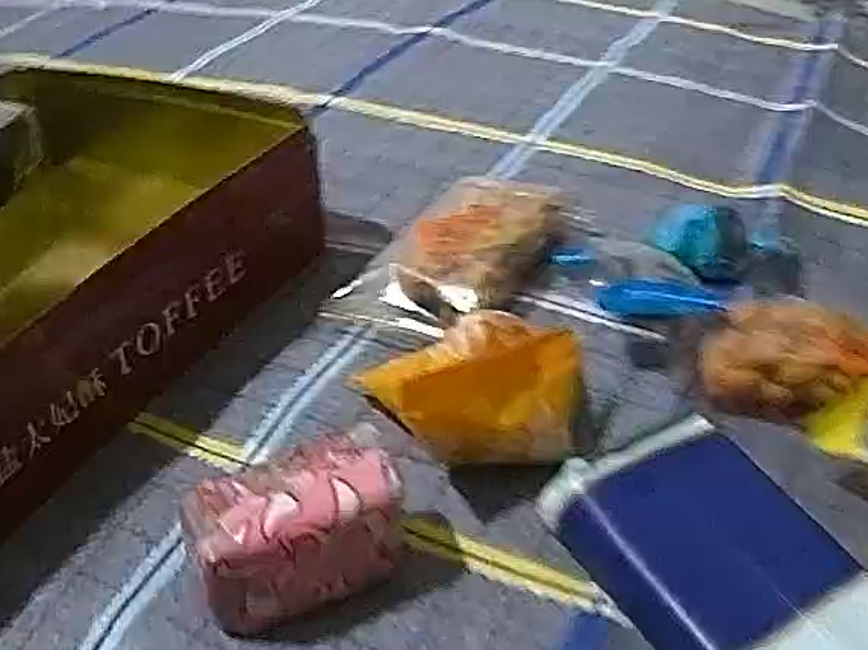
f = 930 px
Prompt: Looking from the camera, on which side of the orange packet at (490, 384) would you fail to find the pink snack, right or left?
a. left
b. right
Response: b

Prompt: If a bug swapped left and right in a detector, which object would it wrongly call the left one, the orange packet at (490, 384) or the pink snack?
a. the orange packet
b. the pink snack
Response: a

Prompt: A horizontal line sweeps down the photo from the top edge. Which of the orange packet at (490, 384) or the pink snack does it touch first?
a. the orange packet
b. the pink snack
Response: a

